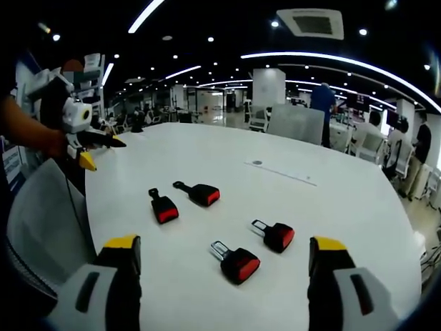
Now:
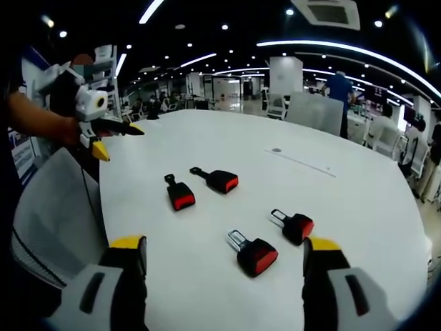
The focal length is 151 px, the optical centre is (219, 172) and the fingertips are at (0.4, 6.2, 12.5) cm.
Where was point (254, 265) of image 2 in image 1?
[237, 272]
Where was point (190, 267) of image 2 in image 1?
[176, 277]
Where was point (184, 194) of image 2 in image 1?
[168, 208]
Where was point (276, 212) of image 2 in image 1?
[257, 223]
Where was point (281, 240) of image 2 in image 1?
[263, 249]
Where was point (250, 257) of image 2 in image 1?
[233, 266]
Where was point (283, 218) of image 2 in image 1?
[264, 228]
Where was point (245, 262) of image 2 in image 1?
[229, 271]
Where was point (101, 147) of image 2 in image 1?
[88, 157]
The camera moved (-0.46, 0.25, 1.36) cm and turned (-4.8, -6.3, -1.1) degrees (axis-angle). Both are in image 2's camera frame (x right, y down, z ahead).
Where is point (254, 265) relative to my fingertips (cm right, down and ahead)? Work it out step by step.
Match in image 1: (237, 272)
Lens distortion: too large to triangulate
Estimated depth ≈ 17.0 cm
Right of the camera ≈ 4.6 cm
Down from the camera ≈ 12.3 cm
Offset = (right, down, depth) - fingertips = (4.6, 12.3, 17.0) - (0.4, 6.2, 12.5) = (4.2, 6.1, 4.5) cm
Between the fingers? no
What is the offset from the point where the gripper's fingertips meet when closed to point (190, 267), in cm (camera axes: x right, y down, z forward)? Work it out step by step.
Match in image 1: (176, 277)
Lens distortion: too large to triangulate
Estimated depth ≈ 19.3 cm
Right of the camera ≈ -4.4 cm
Down from the camera ≈ 14.4 cm
Offset = (right, down, depth) - fingertips = (-4.4, 14.4, 19.3) - (0.4, 6.2, 12.5) = (-4.8, 8.2, 6.8) cm
Between the fingers? no
